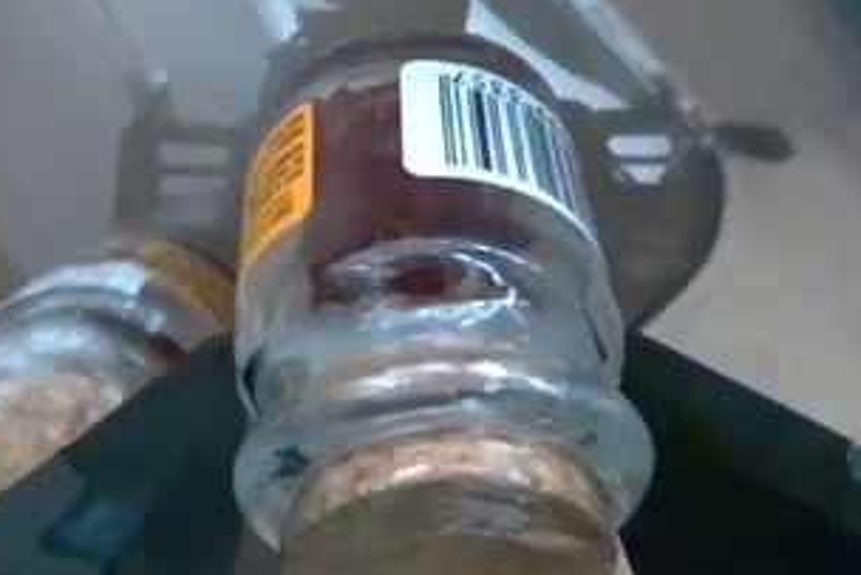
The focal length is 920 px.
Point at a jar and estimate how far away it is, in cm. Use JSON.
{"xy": [448, 451], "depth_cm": 7.4}
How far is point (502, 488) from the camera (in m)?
0.073
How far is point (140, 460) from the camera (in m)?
0.074
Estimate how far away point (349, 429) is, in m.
0.079
